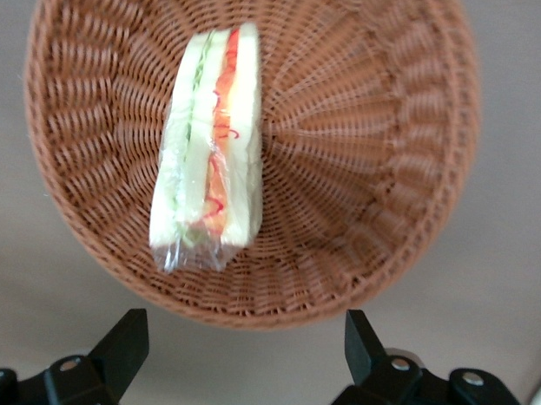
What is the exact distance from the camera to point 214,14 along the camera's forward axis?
0.239 metres

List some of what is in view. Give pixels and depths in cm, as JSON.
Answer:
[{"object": "basket", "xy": [376, 168], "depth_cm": 25.9}, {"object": "sandwich", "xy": [210, 159], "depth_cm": 17.6}]

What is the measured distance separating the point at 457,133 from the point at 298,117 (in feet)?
0.352

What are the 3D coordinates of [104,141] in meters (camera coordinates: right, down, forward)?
(-0.132, -0.048, 0.269)

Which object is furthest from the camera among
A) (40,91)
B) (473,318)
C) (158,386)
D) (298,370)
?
(158,386)

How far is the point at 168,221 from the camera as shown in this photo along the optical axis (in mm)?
162

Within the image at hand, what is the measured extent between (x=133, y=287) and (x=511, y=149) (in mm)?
311

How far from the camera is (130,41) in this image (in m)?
0.250

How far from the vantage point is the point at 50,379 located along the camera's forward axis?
0.099 meters

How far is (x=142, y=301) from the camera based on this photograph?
0.329m

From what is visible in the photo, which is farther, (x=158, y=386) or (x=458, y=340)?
(x=158, y=386)

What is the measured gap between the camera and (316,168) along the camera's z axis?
262mm

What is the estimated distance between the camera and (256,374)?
34.1 centimetres

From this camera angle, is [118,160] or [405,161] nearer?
[405,161]

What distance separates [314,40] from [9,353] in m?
0.438

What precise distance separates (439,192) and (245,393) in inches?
11.06

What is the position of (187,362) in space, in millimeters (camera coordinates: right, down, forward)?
(-86, 166, 346)

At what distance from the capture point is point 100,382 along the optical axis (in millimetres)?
99
